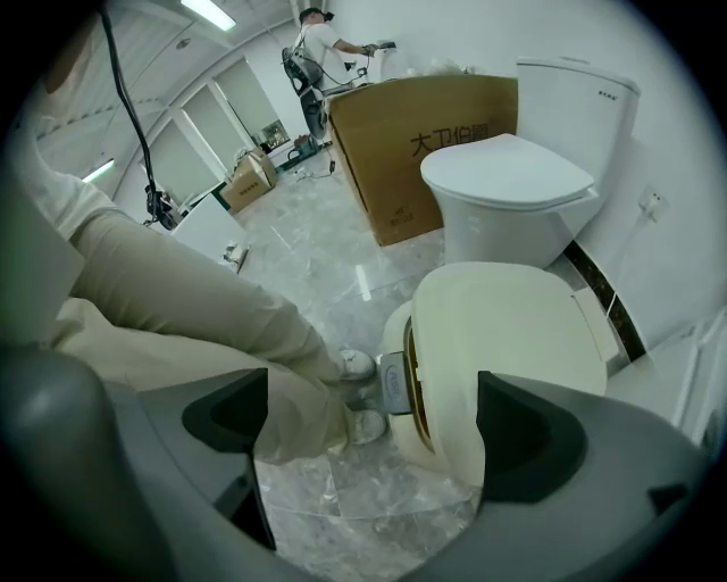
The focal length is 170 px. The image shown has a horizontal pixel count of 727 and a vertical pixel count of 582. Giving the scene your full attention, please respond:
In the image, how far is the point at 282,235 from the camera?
1159mm

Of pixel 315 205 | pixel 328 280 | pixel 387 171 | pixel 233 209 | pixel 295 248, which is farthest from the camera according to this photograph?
pixel 233 209

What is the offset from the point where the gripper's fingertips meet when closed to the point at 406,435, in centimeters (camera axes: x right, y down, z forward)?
(4.8, 9.1, 3.0)

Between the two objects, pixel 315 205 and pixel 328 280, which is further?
pixel 315 205

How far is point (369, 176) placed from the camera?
0.538 m

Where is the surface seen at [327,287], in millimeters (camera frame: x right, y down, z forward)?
(-172, -12, 783)

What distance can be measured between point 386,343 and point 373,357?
1.355ft

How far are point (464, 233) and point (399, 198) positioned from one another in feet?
1.140

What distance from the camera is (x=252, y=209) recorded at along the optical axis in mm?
1780

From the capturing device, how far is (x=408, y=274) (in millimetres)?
697

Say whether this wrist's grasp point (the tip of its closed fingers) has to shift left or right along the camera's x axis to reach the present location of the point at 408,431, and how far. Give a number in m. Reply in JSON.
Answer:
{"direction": "right", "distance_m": 0.050}

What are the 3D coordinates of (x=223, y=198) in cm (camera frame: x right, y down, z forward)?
(-199.4, -128.5, 184.0)

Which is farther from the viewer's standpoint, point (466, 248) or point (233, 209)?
point (233, 209)

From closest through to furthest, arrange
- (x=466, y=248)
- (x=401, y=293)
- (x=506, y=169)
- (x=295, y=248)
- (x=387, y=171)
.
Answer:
1. (x=506, y=169)
2. (x=466, y=248)
3. (x=387, y=171)
4. (x=401, y=293)
5. (x=295, y=248)

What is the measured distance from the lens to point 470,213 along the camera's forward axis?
0.301 meters

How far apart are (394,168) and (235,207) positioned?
2.479 m

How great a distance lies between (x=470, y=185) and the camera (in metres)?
0.277

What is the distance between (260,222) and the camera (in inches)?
57.44

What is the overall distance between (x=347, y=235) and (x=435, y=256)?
1.618 feet

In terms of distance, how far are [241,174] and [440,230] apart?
2.457 m

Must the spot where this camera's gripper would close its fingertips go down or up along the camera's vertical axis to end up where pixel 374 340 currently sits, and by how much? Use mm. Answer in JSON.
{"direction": "down", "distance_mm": 130}

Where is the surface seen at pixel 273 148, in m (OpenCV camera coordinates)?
(-1.652, -2.546, 2.357)

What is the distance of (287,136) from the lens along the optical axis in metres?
2.282

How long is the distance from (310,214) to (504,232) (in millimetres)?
1237

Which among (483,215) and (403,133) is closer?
(483,215)

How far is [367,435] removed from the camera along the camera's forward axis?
1.434ft

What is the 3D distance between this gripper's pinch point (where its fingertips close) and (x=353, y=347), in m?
0.529
